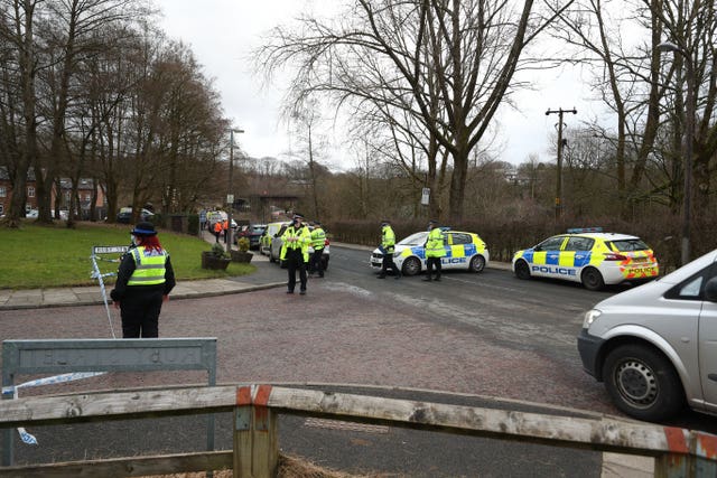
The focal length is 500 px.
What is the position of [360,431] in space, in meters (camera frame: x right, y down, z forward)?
(0.01, 1.55, 4.05)

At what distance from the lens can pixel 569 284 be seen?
14.8 m

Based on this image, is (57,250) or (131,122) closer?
(57,250)

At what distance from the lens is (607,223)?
17906mm

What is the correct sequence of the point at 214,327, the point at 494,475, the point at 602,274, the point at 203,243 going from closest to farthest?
the point at 494,475
the point at 214,327
the point at 602,274
the point at 203,243

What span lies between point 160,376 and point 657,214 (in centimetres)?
2016

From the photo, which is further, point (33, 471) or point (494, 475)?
point (494, 475)

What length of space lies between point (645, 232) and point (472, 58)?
33.2 ft

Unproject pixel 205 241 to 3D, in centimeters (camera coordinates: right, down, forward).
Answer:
(-1030, 15, 3391)

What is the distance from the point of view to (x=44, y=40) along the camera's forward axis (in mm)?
25719

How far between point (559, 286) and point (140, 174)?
2766 cm

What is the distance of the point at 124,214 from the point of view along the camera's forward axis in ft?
144

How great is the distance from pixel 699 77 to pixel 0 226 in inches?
1281

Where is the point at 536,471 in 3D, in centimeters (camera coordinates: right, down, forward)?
(120, 158, 341)

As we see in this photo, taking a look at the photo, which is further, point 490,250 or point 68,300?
point 490,250

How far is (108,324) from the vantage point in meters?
8.37

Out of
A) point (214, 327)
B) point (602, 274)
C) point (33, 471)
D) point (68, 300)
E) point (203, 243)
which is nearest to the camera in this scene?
point (33, 471)

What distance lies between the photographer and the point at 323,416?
230cm

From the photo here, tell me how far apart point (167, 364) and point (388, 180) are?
45.5 meters

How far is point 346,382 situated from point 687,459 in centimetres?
384

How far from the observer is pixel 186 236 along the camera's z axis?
3450 cm

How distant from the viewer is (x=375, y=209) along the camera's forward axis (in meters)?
51.0

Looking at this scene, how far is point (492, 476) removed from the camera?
3.32 m
